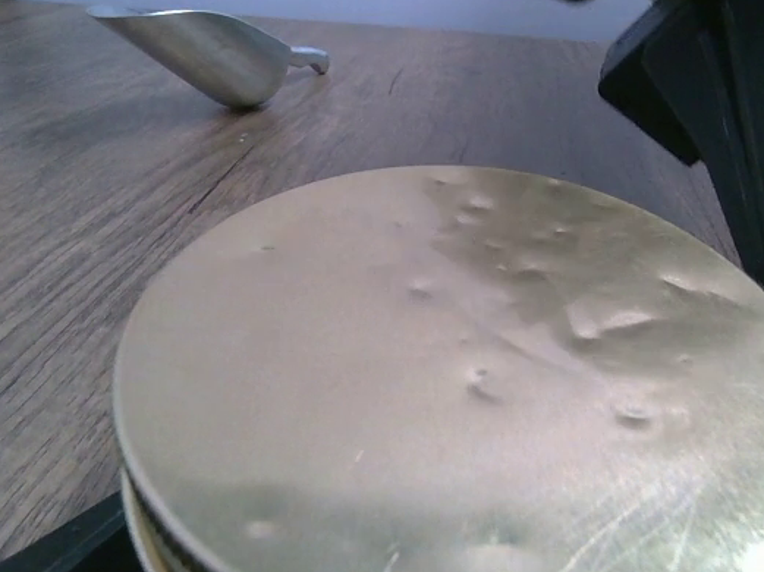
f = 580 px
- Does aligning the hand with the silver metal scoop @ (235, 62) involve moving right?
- no
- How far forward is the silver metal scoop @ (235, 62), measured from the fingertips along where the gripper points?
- 0.251m
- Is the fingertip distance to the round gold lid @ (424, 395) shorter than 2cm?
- no
